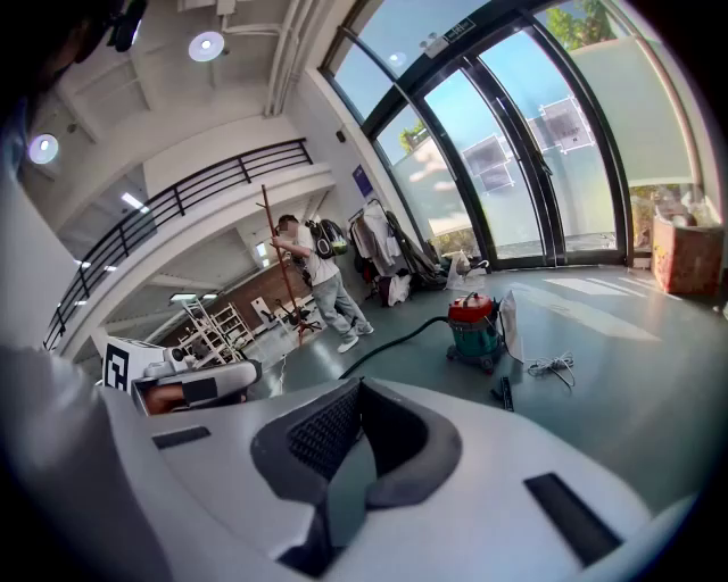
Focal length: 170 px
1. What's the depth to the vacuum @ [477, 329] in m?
0.85
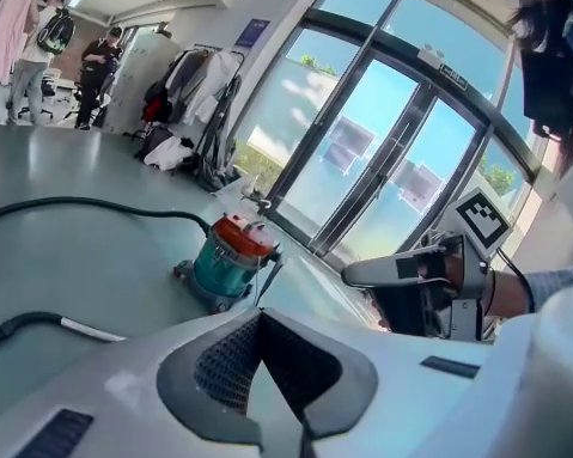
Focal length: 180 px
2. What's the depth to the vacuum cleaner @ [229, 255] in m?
0.71
